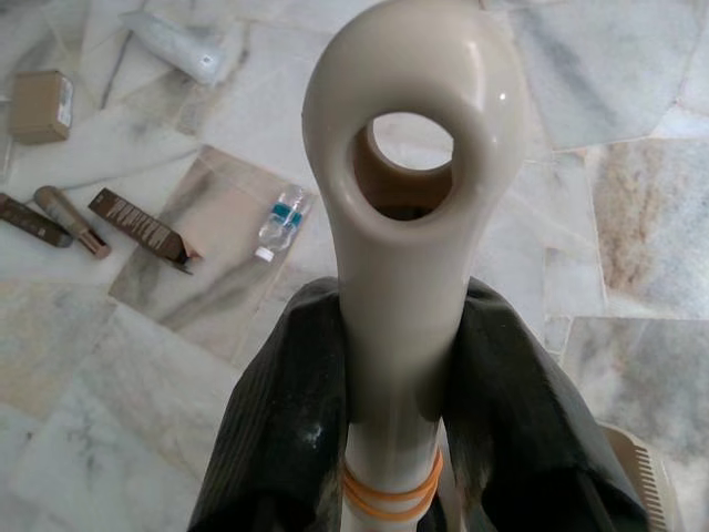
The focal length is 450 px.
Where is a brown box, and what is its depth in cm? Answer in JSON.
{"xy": [139, 222], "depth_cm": 73.4}
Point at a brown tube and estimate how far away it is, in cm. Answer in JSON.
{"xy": [69, 218], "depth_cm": 76.0}
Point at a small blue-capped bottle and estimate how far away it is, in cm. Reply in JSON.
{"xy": [279, 218], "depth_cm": 72.0}
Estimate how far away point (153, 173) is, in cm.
80.1
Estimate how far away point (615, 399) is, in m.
0.657
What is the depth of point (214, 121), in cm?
81.8
